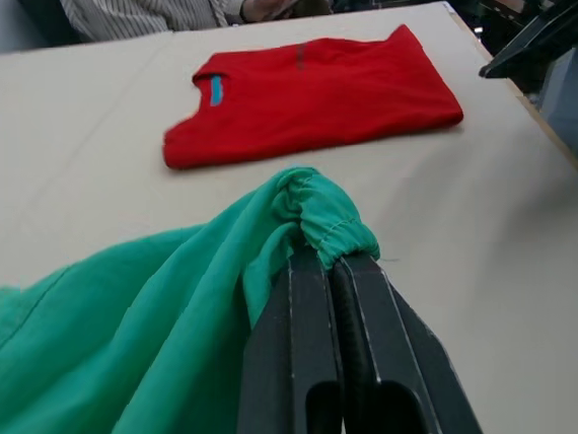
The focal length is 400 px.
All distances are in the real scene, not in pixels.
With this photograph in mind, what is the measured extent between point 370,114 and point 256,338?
0.303 meters

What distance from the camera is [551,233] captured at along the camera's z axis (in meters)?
0.231

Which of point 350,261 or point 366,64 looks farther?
point 366,64

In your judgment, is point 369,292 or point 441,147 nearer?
point 369,292

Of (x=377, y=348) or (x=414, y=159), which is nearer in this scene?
(x=377, y=348)

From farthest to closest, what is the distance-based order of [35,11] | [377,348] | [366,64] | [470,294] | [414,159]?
[35,11] → [366,64] → [414,159] → [470,294] → [377,348]

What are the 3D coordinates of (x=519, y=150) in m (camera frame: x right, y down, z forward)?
(0.175, -0.050, 0.304)

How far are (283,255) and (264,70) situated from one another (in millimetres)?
415

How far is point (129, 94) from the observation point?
1.672 feet

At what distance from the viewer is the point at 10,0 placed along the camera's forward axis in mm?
761

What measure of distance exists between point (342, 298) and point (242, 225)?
0.114 feet

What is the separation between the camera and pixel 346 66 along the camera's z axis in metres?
0.435

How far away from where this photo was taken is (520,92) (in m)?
0.383

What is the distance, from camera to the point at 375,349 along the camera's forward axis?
61 millimetres

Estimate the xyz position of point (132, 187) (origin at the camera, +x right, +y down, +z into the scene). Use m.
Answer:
(-0.130, -0.025, 0.329)

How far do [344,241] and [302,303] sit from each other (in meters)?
0.020

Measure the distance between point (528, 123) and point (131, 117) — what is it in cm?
40.1

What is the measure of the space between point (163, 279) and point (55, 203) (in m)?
0.276

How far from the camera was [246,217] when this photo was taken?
0.100 metres

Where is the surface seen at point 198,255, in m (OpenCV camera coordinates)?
(-0.024, 0.010, 0.106)

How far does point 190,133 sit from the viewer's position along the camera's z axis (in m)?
0.362

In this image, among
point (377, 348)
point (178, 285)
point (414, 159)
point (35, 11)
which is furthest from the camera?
point (35, 11)

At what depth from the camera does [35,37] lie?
80.1cm
